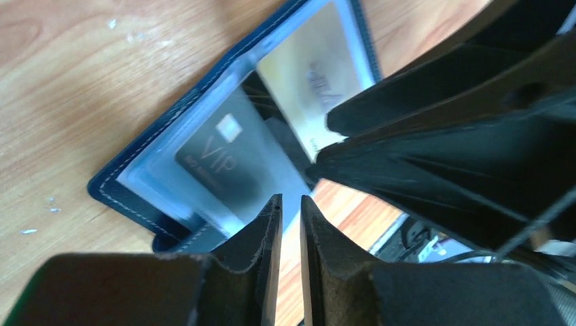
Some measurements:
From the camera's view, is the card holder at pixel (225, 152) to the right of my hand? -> no
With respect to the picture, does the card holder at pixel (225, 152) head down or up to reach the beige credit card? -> up
